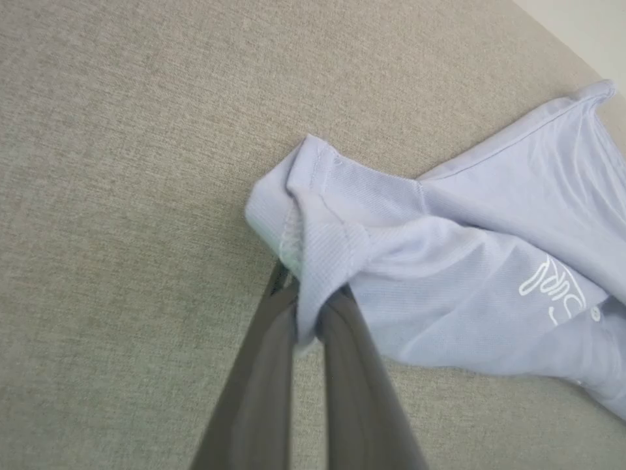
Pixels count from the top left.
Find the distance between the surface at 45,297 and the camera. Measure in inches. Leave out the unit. 4.4
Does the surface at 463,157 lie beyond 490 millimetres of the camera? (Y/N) N
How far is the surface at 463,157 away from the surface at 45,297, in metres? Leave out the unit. 0.236
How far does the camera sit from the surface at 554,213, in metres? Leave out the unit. 0.249
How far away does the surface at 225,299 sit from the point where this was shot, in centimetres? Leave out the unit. 14.0
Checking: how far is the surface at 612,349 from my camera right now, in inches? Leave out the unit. 8.6
